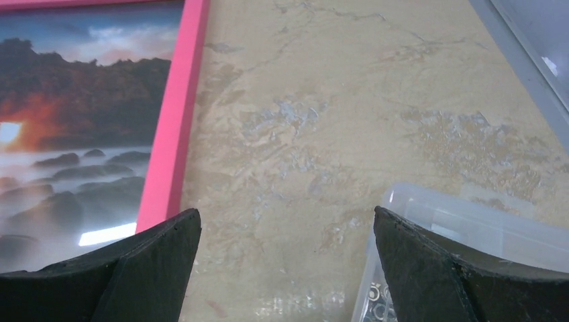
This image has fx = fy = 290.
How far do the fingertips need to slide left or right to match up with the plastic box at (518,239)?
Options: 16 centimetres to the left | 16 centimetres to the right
16 centimetres to the right
